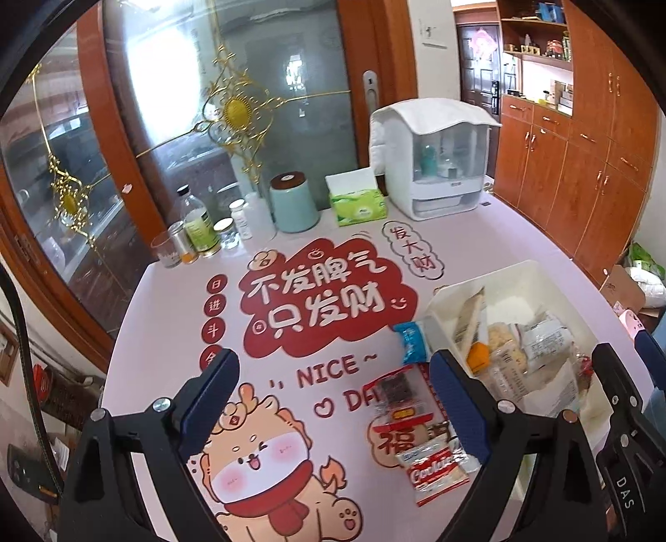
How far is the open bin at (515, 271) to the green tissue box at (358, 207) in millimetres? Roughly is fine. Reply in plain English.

Somewhere around 391 mm.

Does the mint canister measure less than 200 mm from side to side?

Yes.

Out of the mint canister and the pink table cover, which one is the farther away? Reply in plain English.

The mint canister is further.

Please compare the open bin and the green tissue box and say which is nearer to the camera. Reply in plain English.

Pretty sure it's the open bin.

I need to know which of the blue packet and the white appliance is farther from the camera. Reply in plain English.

It would be the white appliance.

